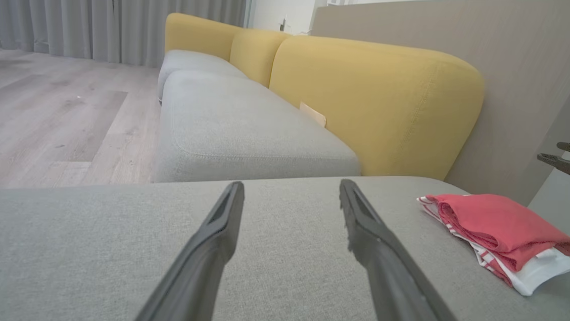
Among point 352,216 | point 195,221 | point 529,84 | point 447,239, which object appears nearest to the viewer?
point 352,216

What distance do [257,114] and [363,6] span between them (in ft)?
3.184

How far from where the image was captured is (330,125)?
3.290ft

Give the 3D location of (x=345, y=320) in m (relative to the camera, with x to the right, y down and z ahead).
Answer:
(0.053, 0.141, 0.210)

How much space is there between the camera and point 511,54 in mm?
704

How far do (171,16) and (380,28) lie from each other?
2187 mm

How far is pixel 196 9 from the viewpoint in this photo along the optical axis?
3.161 metres

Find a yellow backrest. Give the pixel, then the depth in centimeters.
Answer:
[371, 94], 80.8 centimeters

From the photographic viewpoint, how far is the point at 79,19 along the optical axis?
2.740m

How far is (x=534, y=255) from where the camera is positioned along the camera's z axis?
0.308 meters

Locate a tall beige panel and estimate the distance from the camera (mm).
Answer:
[497, 49], 738 mm

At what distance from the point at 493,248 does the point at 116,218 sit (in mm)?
468

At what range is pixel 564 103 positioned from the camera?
600mm

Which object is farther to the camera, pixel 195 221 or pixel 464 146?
pixel 464 146

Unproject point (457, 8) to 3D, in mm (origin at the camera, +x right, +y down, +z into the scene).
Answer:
(615, -541, 854)

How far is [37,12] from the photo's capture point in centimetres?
257.6

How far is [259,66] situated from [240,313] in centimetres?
173.2

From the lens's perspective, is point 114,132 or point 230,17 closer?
point 114,132

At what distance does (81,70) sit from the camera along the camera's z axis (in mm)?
2359
